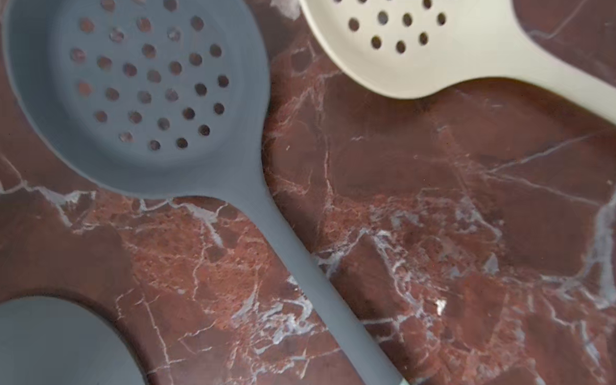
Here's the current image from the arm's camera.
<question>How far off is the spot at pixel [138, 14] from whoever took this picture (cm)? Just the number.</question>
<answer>16.2</answer>
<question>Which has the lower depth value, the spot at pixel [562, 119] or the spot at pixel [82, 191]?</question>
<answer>spot at pixel [562, 119]</answer>
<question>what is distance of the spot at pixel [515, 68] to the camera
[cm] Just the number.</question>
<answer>15.7</answer>
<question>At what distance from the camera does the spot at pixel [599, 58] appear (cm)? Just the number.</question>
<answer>15.7</answer>
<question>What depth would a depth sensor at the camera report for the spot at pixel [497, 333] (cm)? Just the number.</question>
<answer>15.0</answer>
